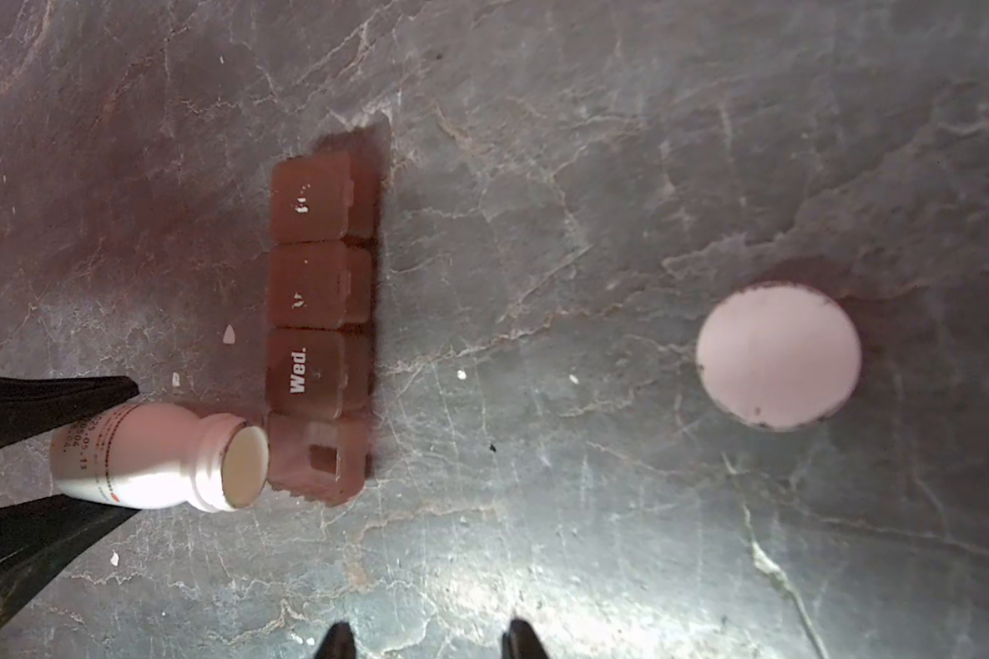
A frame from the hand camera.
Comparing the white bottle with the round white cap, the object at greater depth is the white bottle.
